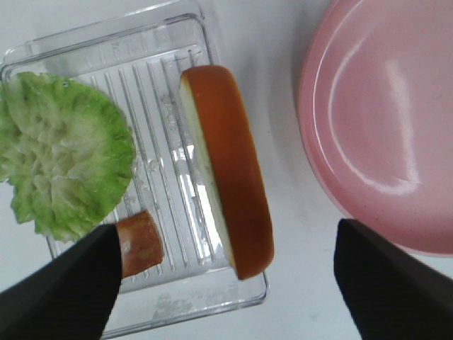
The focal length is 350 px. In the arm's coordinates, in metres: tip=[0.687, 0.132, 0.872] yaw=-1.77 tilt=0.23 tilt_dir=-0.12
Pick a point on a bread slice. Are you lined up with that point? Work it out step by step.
Bread slice: pixel (229, 192)
Spot straight below the gripper: (225, 235)
Gap right in the image ~ 0.002 m
Gap up in the image ~ 0.017 m
Image right, in the arm's axes = (cos(yaw), sin(yaw)) = (cos(-1.77), sin(-1.77)) = (-0.198, -0.980)
Image up, in the arm's axes = (-sin(yaw), cos(yaw)) = (0.980, -0.198)
Move = gap right * image right + gap up * image up = 0.002 * (-0.198, -0.980) + 0.017 * (0.980, -0.198) = (0.016, -0.005) m
Target = tip + move = (0.687, 0.132) + (0.016, -0.005) = (0.703, 0.127) m
Length of the move = sqrt(0.016**2 + (-0.005)**2) = 0.017 m
Lined up (within 0.02 m)? 0.017 < 0.02, so yes
